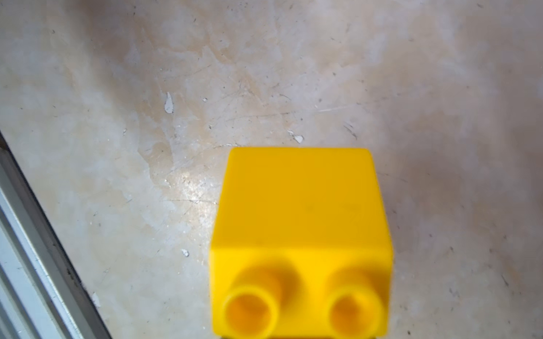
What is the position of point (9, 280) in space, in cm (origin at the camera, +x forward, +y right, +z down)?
(25.8, -25.2, 10.2)

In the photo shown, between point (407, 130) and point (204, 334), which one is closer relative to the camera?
point (407, 130)

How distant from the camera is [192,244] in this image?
0.762 ft

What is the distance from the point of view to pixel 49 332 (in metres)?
0.252

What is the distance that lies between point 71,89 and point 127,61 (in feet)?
0.200

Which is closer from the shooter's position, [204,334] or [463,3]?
[463,3]

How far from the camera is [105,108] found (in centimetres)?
24.4

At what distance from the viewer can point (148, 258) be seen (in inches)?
9.43

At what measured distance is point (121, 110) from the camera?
0.241 meters

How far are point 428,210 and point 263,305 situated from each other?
0.643 feet

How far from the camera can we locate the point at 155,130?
0.774 feet

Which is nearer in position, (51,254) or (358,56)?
(358,56)

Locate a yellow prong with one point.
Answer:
(302,234)

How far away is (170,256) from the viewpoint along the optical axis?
0.774ft

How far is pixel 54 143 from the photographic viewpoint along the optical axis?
0.253 metres

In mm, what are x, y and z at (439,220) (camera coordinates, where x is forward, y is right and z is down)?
(196, 145, 41)

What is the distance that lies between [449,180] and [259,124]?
17.0cm

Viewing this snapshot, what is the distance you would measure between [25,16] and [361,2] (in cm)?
30.5
